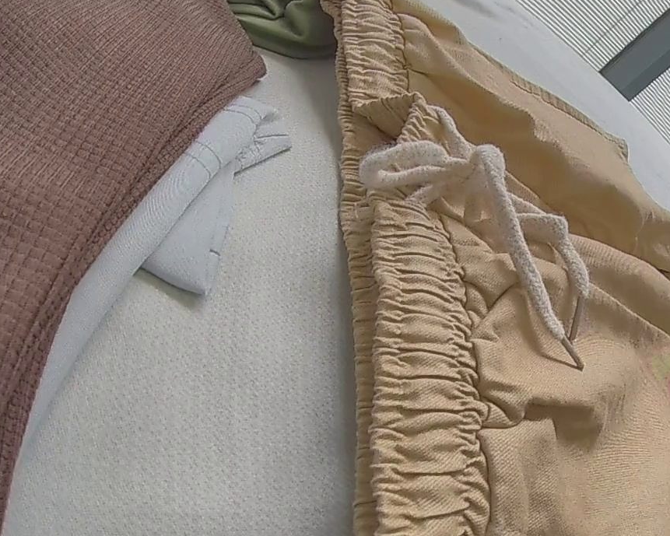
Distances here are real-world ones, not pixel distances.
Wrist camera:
(1) Work out how far point (629, 26) is from point (128, 264).
Solution: 62.6 inches
(2) distance from camera to point (213, 274)?
Solution: 4.6 inches
(3) Point (128, 264) or point (666, 333), which one's closer?
Solution: Point (128, 264)
(4) i need the depth for point (248, 350)
Solution: 4.3 inches
